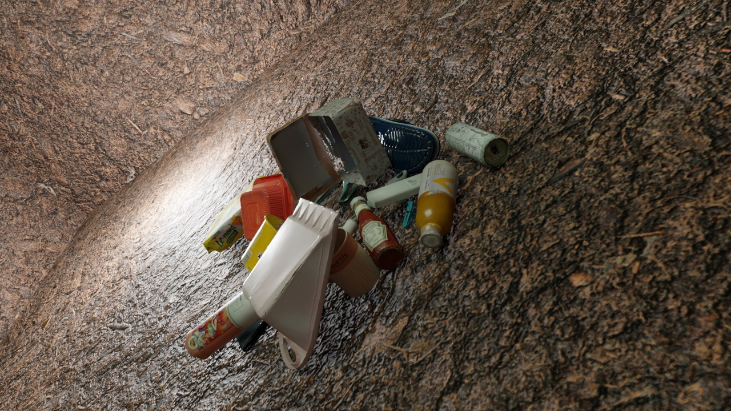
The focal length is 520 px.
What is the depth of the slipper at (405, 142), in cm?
117.3
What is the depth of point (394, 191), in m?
1.03
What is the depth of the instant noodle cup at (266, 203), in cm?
126.0
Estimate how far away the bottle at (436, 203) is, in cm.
93.3
